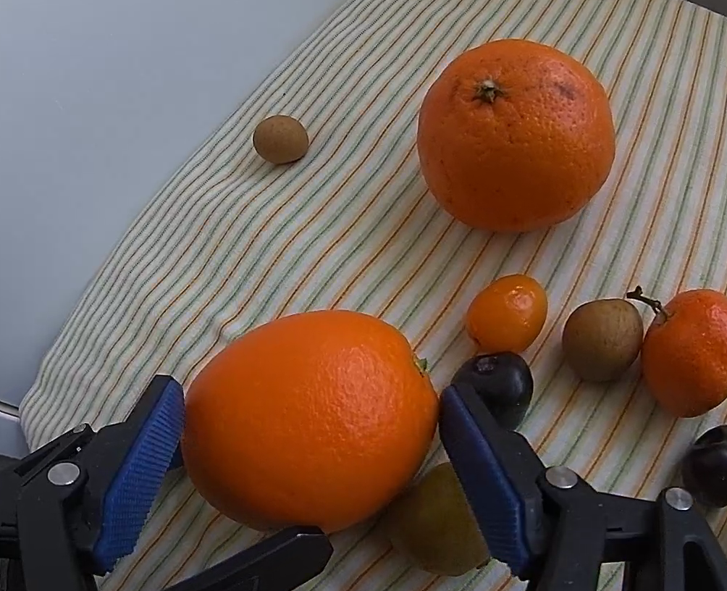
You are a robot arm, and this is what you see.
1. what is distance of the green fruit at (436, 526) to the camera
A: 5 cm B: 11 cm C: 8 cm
B
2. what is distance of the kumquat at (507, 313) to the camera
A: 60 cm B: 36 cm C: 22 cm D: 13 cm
D
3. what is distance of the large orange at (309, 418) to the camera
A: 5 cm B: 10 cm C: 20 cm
B
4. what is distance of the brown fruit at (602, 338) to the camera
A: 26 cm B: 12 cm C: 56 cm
B
